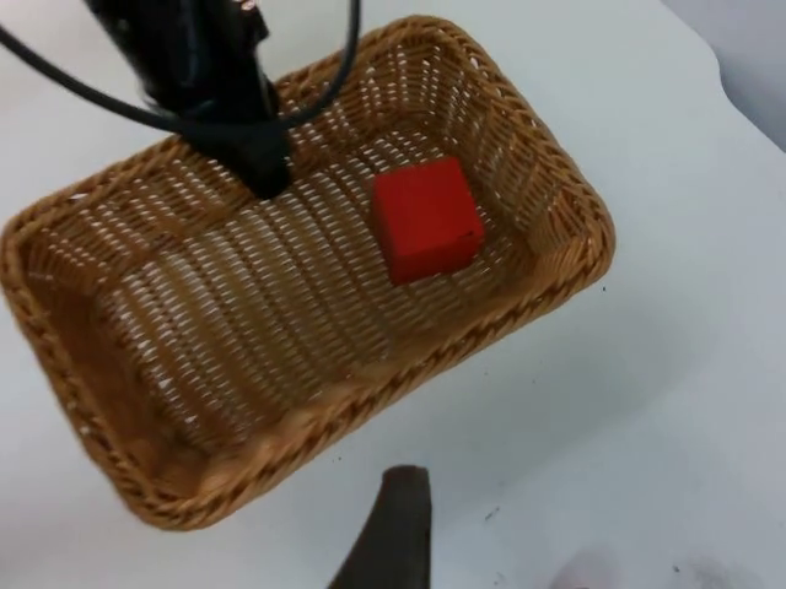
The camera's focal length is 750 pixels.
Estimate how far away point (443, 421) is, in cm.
49.0
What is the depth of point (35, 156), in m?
0.560
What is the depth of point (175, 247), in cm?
51.6
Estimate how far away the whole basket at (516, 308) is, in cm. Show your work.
True size ~ 31.8 cm
Edge pixels: (59, 403), (535, 112)
Size in pixels = sqrt((535 - 59)**2 + (403 - 112)**2) = 558 px
Distance = focal length * true size / size in pixels = 750 * 31.8 / 558 = 42.7 cm
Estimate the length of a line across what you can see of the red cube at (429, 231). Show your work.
True size ~ 7.6 cm
Edge pixels: (409, 166), (443, 273)
Size in pixels = sqrt((443 - 409)**2 + (273 - 166)**2) = 112 px
